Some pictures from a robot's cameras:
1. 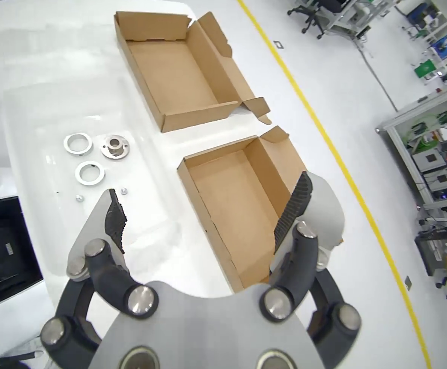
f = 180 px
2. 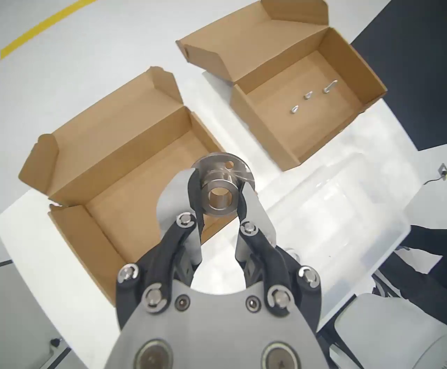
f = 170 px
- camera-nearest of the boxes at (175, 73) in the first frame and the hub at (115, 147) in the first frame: The hub
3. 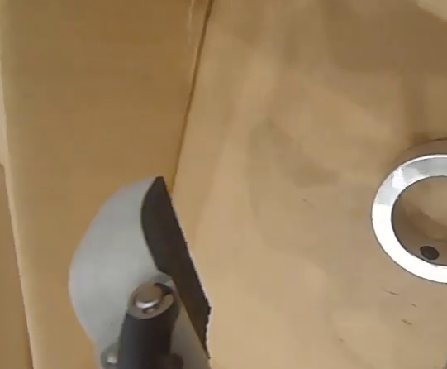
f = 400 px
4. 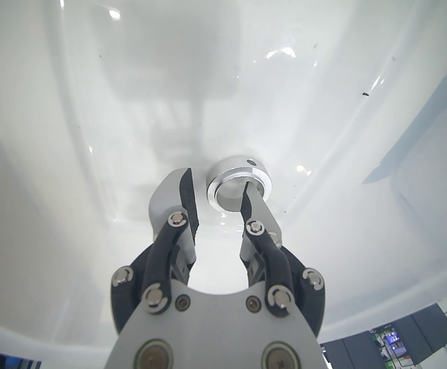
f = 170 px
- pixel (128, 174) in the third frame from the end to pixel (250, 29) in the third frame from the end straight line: 54 cm
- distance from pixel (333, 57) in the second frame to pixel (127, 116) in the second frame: 55 cm
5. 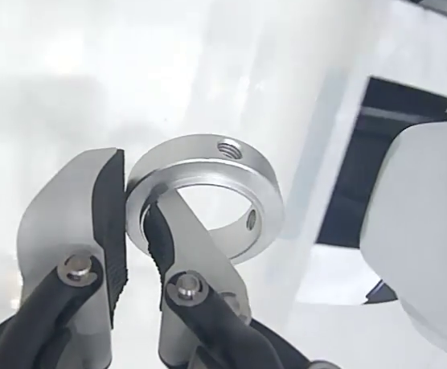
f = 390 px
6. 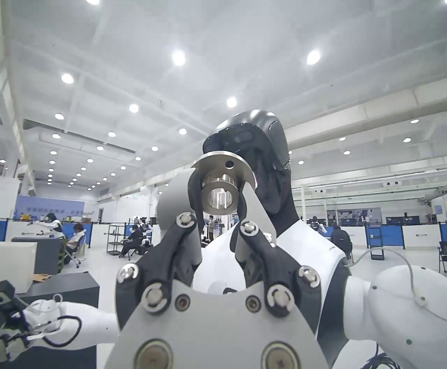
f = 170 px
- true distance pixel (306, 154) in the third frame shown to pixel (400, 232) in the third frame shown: 5 cm
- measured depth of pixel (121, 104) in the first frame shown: 40 cm
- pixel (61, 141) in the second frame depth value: 42 cm
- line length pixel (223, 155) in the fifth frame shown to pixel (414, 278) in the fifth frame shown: 30 cm
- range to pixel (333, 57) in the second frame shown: 42 cm
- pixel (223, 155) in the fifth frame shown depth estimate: 11 cm
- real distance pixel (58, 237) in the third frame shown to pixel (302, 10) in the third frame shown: 13 cm
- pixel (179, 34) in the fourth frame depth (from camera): 7 cm
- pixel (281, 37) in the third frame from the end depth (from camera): 8 cm
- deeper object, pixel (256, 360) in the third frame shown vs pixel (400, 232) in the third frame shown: Pixel (256, 360) in the third frame shown
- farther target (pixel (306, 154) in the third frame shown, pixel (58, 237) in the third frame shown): Pixel (58, 237) in the third frame shown
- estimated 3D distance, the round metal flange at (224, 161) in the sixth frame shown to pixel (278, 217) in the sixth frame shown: 27 cm
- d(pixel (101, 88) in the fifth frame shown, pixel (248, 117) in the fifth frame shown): 10 cm
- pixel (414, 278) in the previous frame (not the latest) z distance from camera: 35 cm
